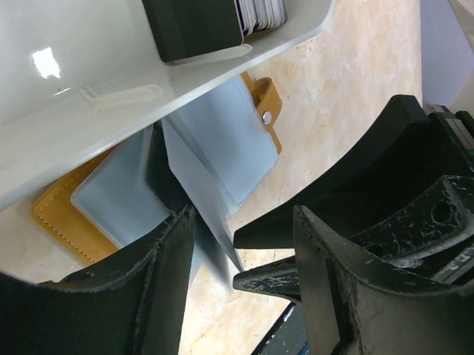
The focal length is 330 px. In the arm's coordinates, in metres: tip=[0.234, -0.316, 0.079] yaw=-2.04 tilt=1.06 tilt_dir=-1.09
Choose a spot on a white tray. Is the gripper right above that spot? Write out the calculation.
White tray: at (21, 116)
Spot straight below the gripper: (174, 199)
Error right in the image: about -0.070 m
Error up in the image: about 0.043 m
Image right, in the arm's axes = (cos(yaw), sin(yaw)) = (cos(-2.04), sin(-2.04)) = (-0.452, -0.892)
Image up, in the arm's axes = (-sin(yaw), cos(yaw)) = (0.892, -0.452)
Move = error right * image right + error up * image up = -0.070 * (-0.452, -0.892) + 0.043 * (0.892, -0.452) = (0.070, 0.043) m
New position = tip + move = (0.234, -0.316) + (0.070, 0.043) = (0.304, -0.273) m
Distance to move = sqrt(0.070^2 + 0.043^2) = 0.082 m
Lined up (within 0.02 m)? 0.082 >= 0.02, so no
